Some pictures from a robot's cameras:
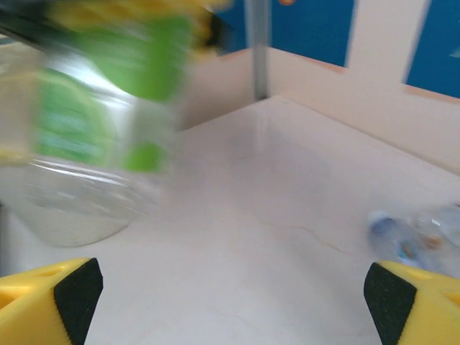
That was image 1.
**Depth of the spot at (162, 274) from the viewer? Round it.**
The depth is 0.39 m.

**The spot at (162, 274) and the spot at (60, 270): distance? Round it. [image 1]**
About 0.33 m apart.

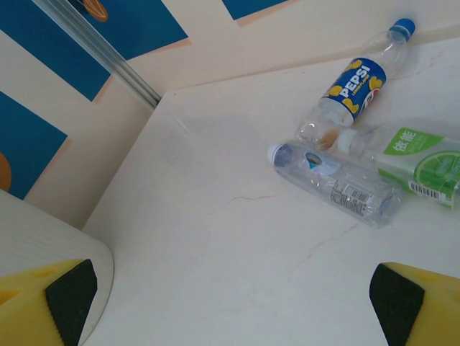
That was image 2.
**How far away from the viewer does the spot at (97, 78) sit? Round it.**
Estimated at 0.74 m.

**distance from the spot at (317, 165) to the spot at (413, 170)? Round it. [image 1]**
0.17 m

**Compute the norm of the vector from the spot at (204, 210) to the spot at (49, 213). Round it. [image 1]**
About 0.24 m apart.

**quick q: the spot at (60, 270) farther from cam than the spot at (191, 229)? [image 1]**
Nope.

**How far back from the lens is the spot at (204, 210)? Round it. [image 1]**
Somewhere near 0.48 m.

